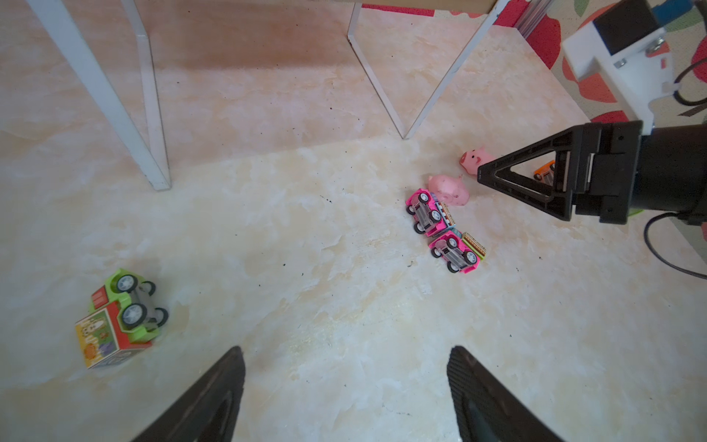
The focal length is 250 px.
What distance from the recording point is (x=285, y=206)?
9.89 inches

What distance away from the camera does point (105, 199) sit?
8.29 inches

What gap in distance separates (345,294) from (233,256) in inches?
4.13

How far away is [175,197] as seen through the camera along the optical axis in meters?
0.227

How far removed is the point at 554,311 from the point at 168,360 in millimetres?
381

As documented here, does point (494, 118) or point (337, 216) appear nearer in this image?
point (337, 216)

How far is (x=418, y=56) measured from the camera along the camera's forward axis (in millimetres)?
435

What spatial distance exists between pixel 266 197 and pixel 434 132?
0.255 m

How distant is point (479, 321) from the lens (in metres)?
0.254

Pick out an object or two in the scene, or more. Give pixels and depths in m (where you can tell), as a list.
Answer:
- orange truck [545,169]
- green truck [122,318]: 0.157 m

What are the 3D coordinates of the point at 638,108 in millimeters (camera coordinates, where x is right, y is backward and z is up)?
(202, -172, 70)

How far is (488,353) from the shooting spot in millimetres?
242

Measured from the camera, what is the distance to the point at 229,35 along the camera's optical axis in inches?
13.15

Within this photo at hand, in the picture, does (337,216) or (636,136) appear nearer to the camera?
(636,136)

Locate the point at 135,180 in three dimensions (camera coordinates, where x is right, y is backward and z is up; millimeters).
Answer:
(-193, -224, 31)

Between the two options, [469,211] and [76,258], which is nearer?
[76,258]

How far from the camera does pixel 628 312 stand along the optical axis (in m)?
0.312

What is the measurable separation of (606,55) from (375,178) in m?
0.202
